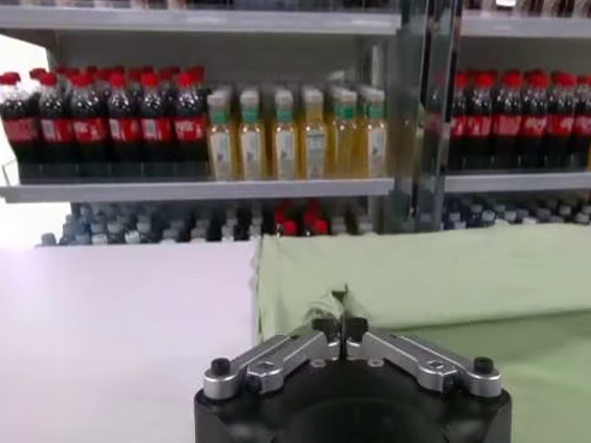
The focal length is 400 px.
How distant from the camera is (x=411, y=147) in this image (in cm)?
86.5

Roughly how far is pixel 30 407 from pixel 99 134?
31.10 inches

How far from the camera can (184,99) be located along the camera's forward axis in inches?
34.89

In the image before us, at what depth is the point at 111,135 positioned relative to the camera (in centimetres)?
90.8

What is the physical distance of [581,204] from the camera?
3.905 ft

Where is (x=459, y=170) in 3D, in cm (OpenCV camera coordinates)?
(41.0, -12.7, 97.5)

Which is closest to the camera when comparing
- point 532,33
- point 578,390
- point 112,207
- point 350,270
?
point 578,390

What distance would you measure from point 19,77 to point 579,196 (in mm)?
1565

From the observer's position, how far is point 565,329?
10.76 inches

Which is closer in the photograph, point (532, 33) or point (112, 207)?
point (532, 33)

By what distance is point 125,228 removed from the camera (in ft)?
3.408

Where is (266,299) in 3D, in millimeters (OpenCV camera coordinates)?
(-21, 58, 300)

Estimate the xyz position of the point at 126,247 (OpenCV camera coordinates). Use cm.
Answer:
(-16.8, 2.6, 40.4)

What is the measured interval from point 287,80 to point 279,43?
10.1 centimetres

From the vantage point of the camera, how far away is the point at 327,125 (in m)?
0.941

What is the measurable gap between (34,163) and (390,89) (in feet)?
2.711

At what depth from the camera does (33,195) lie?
2.980 feet

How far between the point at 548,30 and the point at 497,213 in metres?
0.479

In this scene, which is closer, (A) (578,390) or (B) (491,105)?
(A) (578,390)

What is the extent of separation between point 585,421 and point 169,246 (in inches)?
14.20

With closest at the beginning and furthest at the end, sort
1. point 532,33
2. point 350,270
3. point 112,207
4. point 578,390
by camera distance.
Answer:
point 578,390 → point 350,270 → point 532,33 → point 112,207

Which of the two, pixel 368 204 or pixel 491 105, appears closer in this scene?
pixel 491 105

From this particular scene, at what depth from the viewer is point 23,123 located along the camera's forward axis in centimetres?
87.7
